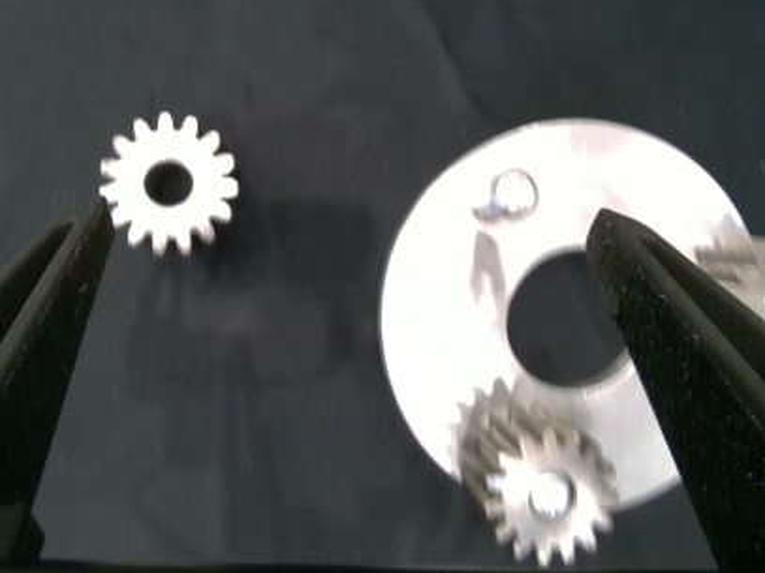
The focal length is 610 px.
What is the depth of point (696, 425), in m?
0.09
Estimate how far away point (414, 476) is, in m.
0.22
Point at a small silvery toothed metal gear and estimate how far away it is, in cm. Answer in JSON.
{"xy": [536, 474], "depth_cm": 19.3}
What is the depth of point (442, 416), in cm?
21.4
